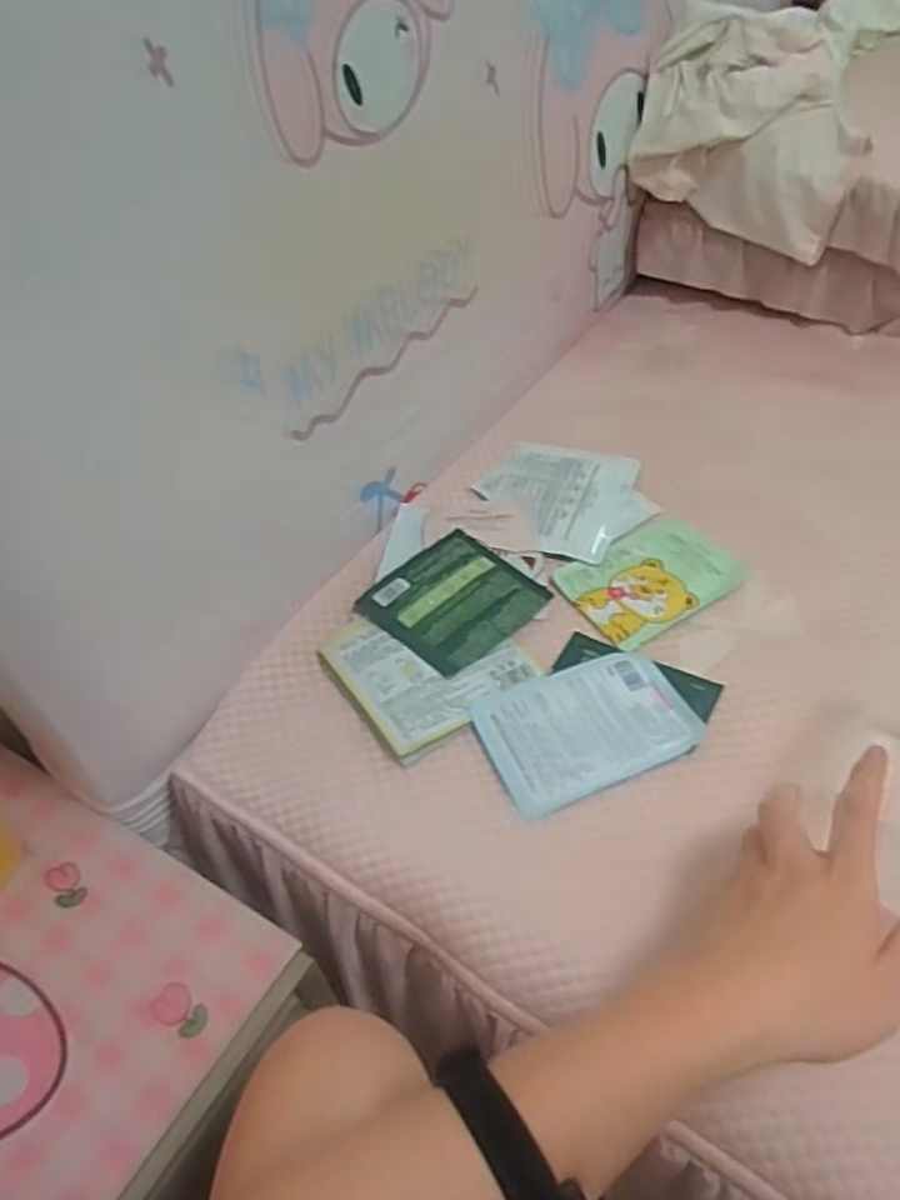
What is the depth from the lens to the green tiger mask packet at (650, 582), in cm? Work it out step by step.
Opposite edges: (583, 617), (711, 542)
True size across the view ≈ 13.2 cm
Apparent size = √((711 - 583)² + (617 - 542)²) = 148 px
Focal length ≈ 830 px
Depth = focal length · true size / apparent size = 830 · 13.2 / 148 = 74.0 cm
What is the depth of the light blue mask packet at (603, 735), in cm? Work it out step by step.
Opposite edges: (492, 767), (674, 688)
True size across the view ≈ 15.1 cm
Apparent size = √((674 - 492)² + (767 - 688)²) = 198 px
Depth = focal length · true size / apparent size = 830 · 15.1 / 198 = 63.3 cm
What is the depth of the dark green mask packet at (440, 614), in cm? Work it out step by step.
Opposite edges: (353, 607), (550, 595)
True size across the view ≈ 17.2 cm
Apparent size = √((550 - 353)² + (607 - 595)²) = 197 px
Depth = focal length · true size / apparent size = 830 · 17.2 / 197 = 72.5 cm
